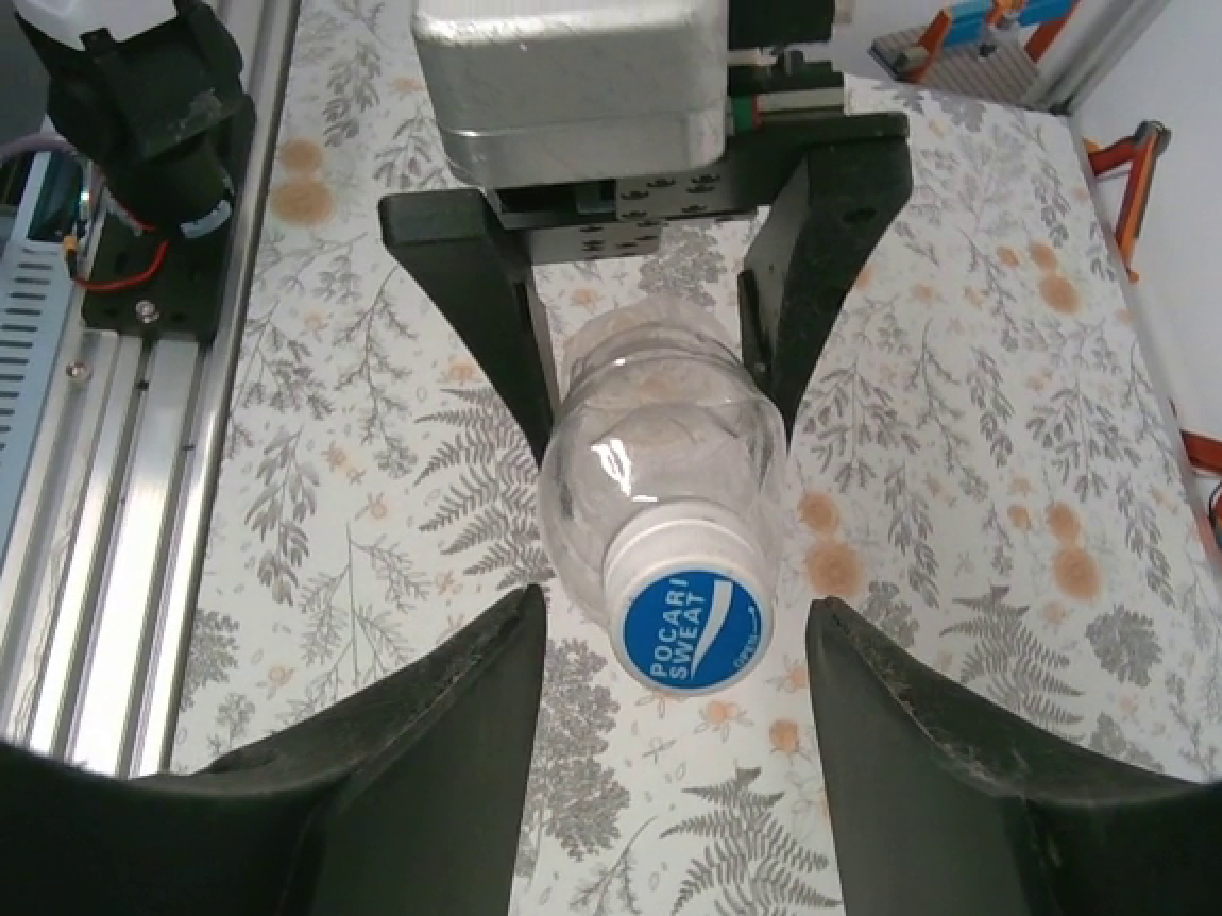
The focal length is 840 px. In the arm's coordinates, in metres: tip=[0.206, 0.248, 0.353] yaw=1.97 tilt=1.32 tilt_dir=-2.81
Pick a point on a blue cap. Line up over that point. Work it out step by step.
Blue cap: pixel (685, 619)
Where the gripper would land: (674, 614)
Offset right in the picture ≈ 0.001 m
Offset up in the picture ≈ -0.003 m
Picture right, in the arm's axes = (cos(yaw), sin(yaw)) = (cos(1.97), sin(1.97)) = (-0.389, 0.921)
Picture up, in the arm's axes = (-sin(yaw), cos(yaw)) = (-0.921, -0.389)
Move = offset right · picture right + offset up · picture up = 0.001 · (-0.389, 0.921) + (-0.003) · (-0.921, -0.389) = (0.002, 0.002) m
New position = tip + move = (0.206, 0.248) + (0.002, 0.002) = (0.208, 0.250) m
Distance to move = √(0.002² + 0.002²) = 0.003 m
Already lined up (within 0.02 m)? 0.003 < 0.02, so yes
